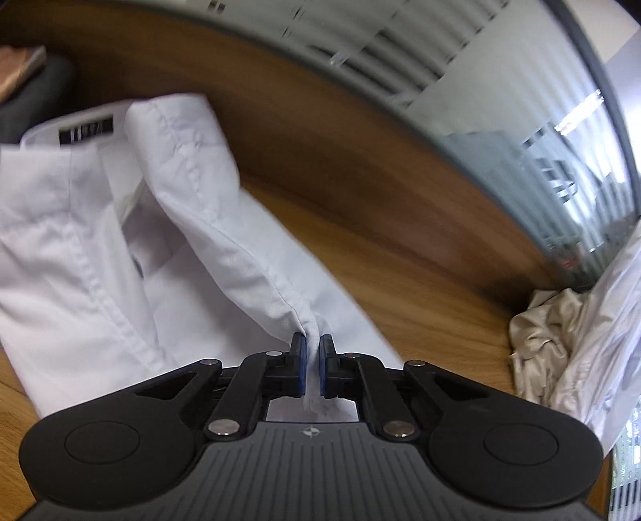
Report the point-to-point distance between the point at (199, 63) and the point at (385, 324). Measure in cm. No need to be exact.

Roughly 31 centimetres

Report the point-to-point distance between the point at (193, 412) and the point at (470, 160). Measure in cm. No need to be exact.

Roughly 33 centimetres

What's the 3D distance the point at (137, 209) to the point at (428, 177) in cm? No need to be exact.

Roughly 28 centimetres

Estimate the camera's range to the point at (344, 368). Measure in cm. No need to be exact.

Roughly 10 centimetres

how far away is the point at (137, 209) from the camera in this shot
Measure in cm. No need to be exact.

Roughly 19 centimetres

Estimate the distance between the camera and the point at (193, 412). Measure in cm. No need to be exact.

Roughly 7 centimetres

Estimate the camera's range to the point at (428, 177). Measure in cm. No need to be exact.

Roughly 30 centimetres

